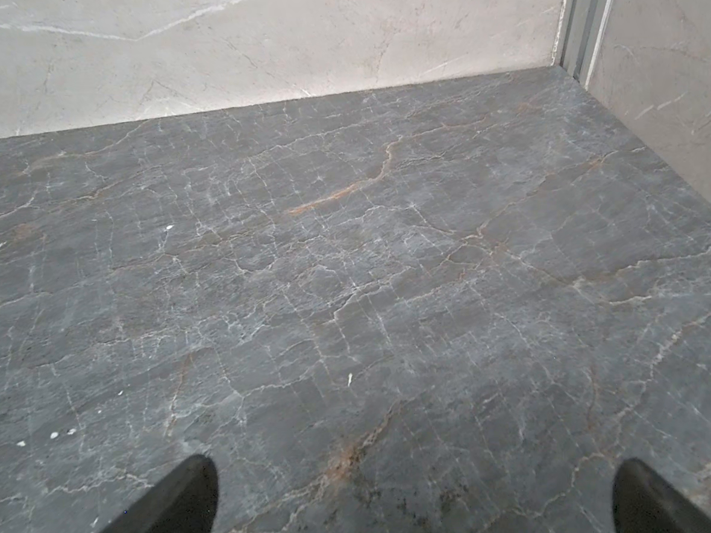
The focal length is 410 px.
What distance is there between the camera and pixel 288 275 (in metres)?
0.259

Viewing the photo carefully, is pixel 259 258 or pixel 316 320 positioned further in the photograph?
pixel 259 258

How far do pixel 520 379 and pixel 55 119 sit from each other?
19.12 inches

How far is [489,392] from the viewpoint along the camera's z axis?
0.624 ft

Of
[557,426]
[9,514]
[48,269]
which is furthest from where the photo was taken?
[48,269]

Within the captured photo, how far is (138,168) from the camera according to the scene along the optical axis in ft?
1.175

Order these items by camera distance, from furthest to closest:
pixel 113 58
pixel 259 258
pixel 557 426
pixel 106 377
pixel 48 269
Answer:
pixel 113 58 → pixel 48 269 → pixel 259 258 → pixel 106 377 → pixel 557 426

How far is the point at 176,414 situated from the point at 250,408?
3.5cm

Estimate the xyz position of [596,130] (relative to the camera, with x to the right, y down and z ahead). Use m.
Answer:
(0.207, -0.110, 0.315)

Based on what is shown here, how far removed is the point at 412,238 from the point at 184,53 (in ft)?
0.993

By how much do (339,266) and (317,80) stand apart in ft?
0.846

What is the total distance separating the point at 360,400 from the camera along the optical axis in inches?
7.85

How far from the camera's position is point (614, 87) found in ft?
1.281

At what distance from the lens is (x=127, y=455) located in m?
0.202

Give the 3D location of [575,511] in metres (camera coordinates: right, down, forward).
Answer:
(0.088, 0.092, 0.154)

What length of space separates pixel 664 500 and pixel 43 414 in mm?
258

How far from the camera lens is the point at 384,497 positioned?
0.171 m

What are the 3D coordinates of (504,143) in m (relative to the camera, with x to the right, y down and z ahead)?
(0.125, -0.097, 0.320)

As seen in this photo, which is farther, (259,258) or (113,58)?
(113,58)

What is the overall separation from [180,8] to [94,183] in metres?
0.167

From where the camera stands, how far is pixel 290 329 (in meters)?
0.233

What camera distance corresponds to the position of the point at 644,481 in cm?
7.7

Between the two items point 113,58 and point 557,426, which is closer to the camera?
point 557,426
